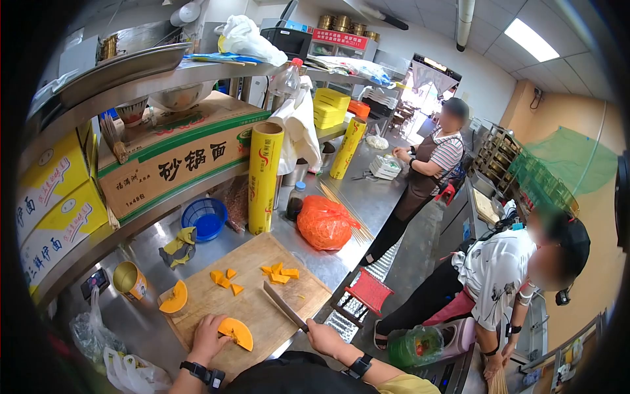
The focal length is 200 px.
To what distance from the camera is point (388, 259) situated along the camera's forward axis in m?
1.964

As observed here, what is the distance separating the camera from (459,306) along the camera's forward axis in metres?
0.687

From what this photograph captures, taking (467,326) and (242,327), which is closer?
(242,327)

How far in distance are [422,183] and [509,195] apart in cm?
225.6

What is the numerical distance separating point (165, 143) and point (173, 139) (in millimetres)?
22

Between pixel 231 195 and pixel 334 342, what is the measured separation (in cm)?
58.7

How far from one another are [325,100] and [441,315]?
121.6 cm

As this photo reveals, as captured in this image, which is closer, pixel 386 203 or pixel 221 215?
pixel 221 215

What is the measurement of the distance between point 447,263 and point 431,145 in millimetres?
921

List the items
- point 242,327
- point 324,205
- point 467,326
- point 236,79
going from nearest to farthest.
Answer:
1. point 242,327
2. point 236,79
3. point 324,205
4. point 467,326

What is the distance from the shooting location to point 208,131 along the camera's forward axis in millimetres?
394

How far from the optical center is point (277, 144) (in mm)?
503

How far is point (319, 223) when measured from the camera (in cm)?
75.7

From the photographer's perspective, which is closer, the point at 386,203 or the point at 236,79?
the point at 236,79

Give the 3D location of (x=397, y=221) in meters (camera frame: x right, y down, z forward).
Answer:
(0.621, 0.166, 1.601)

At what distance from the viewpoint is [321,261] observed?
0.729 m

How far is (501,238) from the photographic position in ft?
1.786

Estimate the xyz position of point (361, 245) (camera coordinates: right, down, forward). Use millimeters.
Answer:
(164, 191, 854)

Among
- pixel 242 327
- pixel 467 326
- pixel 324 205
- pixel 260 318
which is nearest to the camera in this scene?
pixel 242 327

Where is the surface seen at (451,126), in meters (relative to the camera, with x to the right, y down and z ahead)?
(0.919, -0.537, 1.166)

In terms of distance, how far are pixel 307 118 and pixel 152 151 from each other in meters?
0.433

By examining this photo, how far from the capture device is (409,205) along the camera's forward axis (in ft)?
4.889

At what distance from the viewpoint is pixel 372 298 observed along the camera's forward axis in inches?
47.92
